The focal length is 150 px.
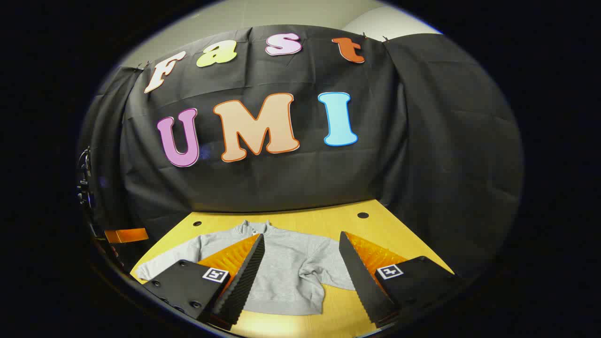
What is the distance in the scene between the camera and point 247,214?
736 mm

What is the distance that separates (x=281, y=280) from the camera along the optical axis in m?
0.310

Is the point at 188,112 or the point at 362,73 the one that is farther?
the point at 362,73

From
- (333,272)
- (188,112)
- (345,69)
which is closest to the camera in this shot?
(333,272)

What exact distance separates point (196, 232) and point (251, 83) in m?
0.859

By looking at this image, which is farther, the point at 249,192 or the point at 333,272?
the point at 249,192

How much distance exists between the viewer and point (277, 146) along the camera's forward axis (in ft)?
2.210

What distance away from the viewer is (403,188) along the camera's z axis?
0.810 metres

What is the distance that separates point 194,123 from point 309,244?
31.05 inches

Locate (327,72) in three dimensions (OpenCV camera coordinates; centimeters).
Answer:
(14.3, -60.9, 63.3)

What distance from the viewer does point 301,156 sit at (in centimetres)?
69.5

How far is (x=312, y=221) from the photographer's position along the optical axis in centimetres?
65.1

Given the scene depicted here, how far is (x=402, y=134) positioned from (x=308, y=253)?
2.868 feet

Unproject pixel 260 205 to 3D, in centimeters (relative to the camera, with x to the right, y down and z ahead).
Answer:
(-20.2, 18.6, 72.5)

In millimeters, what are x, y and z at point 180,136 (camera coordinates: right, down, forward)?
(-603, -208, 554)

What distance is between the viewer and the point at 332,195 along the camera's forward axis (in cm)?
75.1

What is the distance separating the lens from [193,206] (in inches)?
26.93

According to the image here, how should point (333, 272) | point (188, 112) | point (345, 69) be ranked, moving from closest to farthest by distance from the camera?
point (333, 272) → point (188, 112) → point (345, 69)

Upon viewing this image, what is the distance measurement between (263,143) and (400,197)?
2.998ft

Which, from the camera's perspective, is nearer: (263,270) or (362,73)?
(263,270)

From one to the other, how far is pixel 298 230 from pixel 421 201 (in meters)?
0.778

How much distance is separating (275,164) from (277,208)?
25.1 cm

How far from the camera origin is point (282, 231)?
0.552 meters
